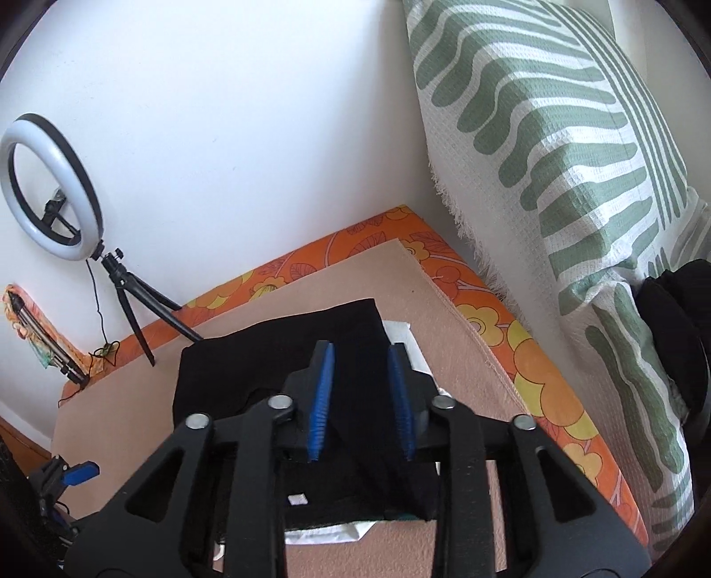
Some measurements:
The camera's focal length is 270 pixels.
Depth to the surface at (315, 71), please.
a: 2.4 inches
b: 25.8 inches
c: 5.4 inches
d: 11.8 inches

d

Give the depth of the surface at (365, 195) relative to the camera.
a: 4.7 inches
b: 18.1 inches
c: 9.2 inches

b

How far back from the lens is the surface at (195, 273)?
a: 5.7 inches
b: 17.5 inches
c: 10.0 inches

b

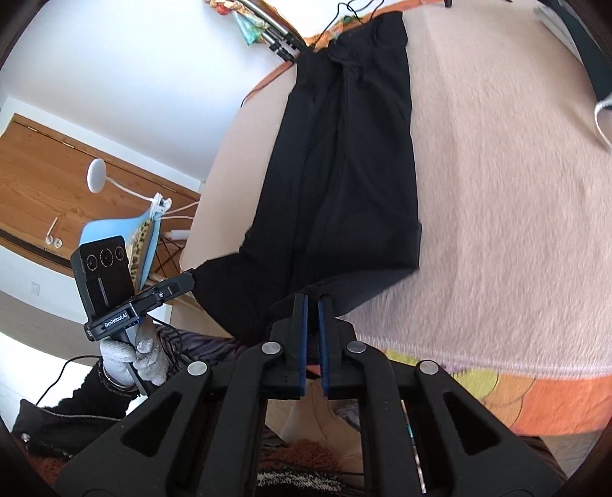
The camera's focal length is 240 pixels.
Depth to the surface at (404, 257), please.
a: 2.0 inches
b: 5.5 inches
c: 3.3 inches

b

Give the depth of the surface at (209, 85) relative to the camera.
a: 89.5 inches
b: 39.0 inches
c: 59.1 inches
d: 25.8 inches

d

How far back from the lens is the surface at (446, 279)?
a: 4.8 inches
b: 2.4 inches

a

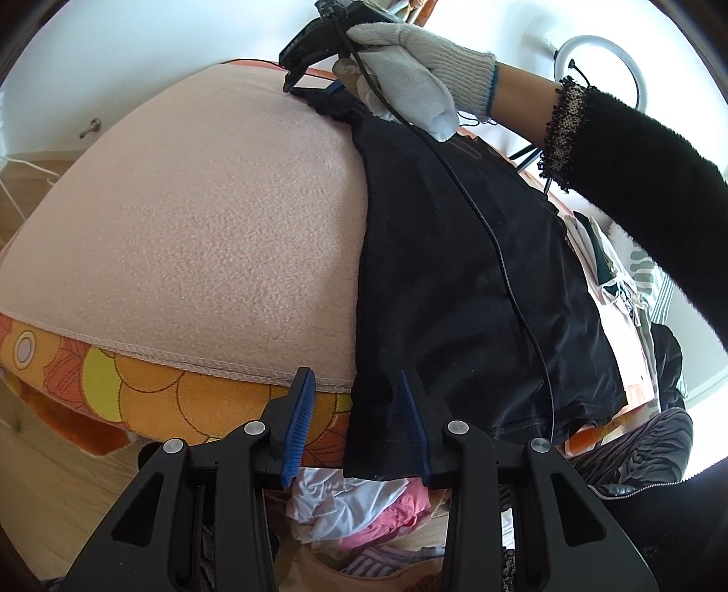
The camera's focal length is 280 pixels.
Depth to the surface at (391, 511), please.
a: 8.5 inches
b: 15.2 inches

b

Give the depth of the surface at (316, 317) relative to the camera.
a: 3.9 inches
b: 5.8 inches

b

How far back from the lens is the surface at (354, 102)?
a: 54.3 inches
b: 33.3 inches
c: 12.5 inches
d: 20.4 inches

c

